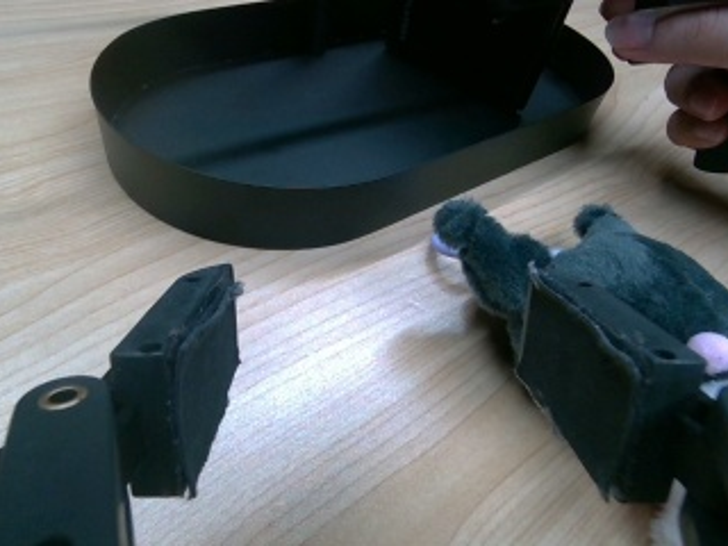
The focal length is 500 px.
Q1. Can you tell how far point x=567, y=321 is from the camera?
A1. 8.6cm

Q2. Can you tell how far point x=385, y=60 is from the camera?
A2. 31.5cm

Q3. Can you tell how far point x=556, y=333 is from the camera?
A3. 9.0cm

